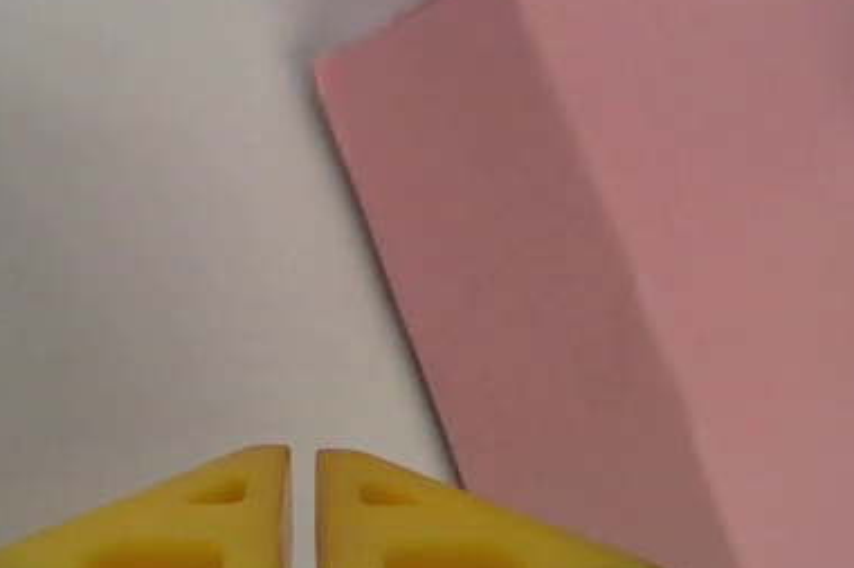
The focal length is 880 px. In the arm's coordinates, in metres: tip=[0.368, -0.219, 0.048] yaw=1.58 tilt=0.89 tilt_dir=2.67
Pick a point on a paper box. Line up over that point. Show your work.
Paper box: pixel (720, 279)
Spot straight below the gripper: (188, 479)
Gap right in the picture ≈ 0.059 m
Gap up in the picture ≈ 0.026 m
Picture right, in the arm's axes = (cos(yaw), sin(yaw)) = (cos(1.58), sin(1.58)) = (-0.009, 1.000)
Picture up, in the arm's axes = (-sin(yaw), cos(yaw)) = (-1.000, -0.009)
Move = gap right × picture right + gap up × picture up = 0.059 × (-0.009, 1.000) + 0.026 × (-1.000, -0.009) = (-0.027, 0.059) m
Goal = tip + move = (0.368, -0.219) + (-0.027, 0.059) = (0.341, -0.160) m
Distance to move = √((-0.027)² + 0.059²) = 0.065 m
Lined up before moving (within 0.02 m)? 0.065 ≥ 0.02, so no
